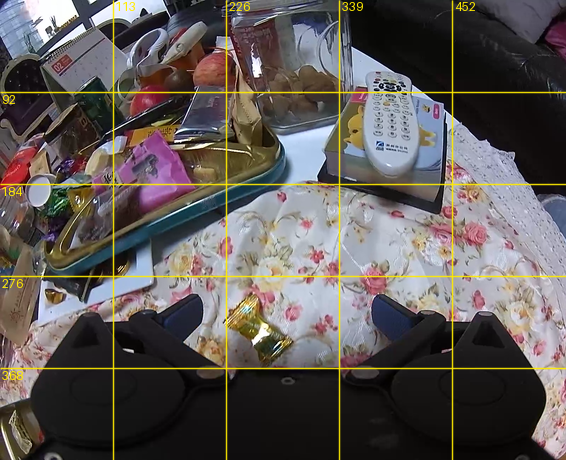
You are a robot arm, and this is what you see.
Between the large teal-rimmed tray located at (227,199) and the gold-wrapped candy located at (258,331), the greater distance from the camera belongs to the large teal-rimmed tray.
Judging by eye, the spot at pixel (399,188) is 227 millimeters from the camera.
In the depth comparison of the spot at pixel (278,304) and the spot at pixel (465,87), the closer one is the spot at pixel (278,304).
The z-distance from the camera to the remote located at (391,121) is 200 millimeters.
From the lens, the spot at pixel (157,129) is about 256 millimeters away.
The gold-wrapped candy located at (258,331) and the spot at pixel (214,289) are 51 millimeters apart.
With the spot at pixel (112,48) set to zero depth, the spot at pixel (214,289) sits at -195 millimeters.
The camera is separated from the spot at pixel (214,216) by 251 millimeters.
